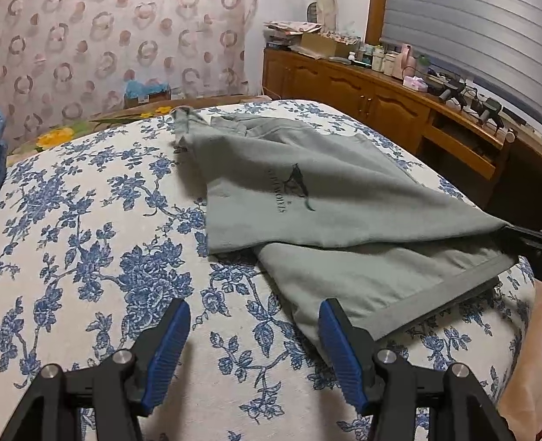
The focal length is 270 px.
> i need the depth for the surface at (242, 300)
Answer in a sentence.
The distance from the camera to the surface at (242, 300) is 5.8 inches.
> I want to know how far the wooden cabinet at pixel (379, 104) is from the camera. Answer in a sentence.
The wooden cabinet at pixel (379, 104) appears at a camera distance of 49.2 inches.
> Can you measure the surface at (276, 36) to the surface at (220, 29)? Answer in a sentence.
The 3D distance between the surface at (276, 36) and the surface at (220, 29) comes to 17.7 inches.
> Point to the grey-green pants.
(327, 203)
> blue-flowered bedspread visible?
Yes
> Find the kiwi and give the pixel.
I can't see the kiwi here.
